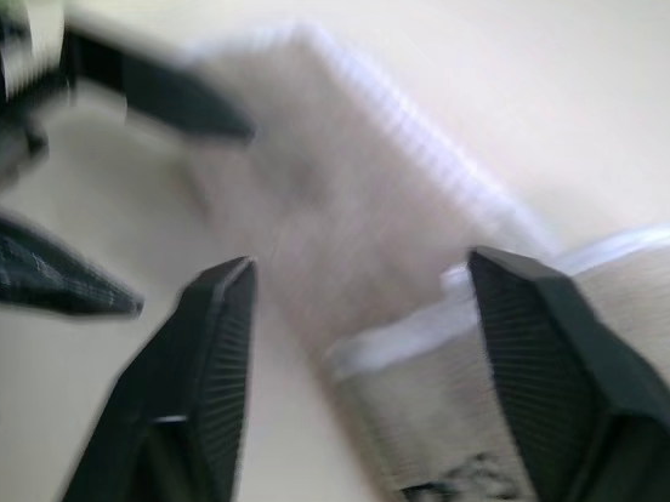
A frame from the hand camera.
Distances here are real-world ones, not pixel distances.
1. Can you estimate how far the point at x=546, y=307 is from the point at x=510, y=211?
About 0.149 m.
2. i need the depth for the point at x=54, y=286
0.104 m or so.
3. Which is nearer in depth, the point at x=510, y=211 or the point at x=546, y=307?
The point at x=546, y=307 is closer.
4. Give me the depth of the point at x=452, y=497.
It's 0.140 m away.
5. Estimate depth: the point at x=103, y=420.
0.061 m.
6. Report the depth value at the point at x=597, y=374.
I'd say 0.063 m.
